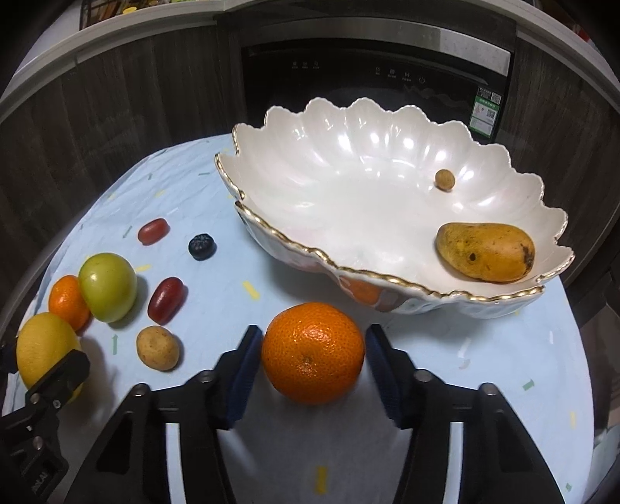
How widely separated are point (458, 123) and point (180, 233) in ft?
1.071

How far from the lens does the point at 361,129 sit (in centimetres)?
24.5

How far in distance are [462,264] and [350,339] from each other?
0.303 feet

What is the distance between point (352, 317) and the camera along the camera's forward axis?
5.45 inches

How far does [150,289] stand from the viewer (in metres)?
0.148

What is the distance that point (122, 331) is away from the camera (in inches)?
4.87

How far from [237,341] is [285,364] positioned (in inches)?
1.98

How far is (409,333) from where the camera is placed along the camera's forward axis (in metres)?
0.129

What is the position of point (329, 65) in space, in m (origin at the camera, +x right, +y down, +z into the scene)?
(0.032, -0.398, 0.345)

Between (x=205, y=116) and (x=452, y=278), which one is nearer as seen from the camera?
(x=452, y=278)

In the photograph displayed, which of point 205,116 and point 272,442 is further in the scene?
point 205,116

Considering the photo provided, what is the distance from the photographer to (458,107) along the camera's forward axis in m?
0.280

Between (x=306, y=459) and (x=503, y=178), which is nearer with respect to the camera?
(x=306, y=459)

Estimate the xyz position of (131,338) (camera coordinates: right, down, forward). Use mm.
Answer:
(-123, 48, 122)

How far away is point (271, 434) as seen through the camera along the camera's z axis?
0.314 feet

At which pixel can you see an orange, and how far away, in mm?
(313, 353), 90 mm

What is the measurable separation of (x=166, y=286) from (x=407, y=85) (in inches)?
17.81

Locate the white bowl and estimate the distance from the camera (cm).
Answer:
[349, 186], 21.8 cm

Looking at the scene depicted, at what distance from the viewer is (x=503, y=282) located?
117 mm
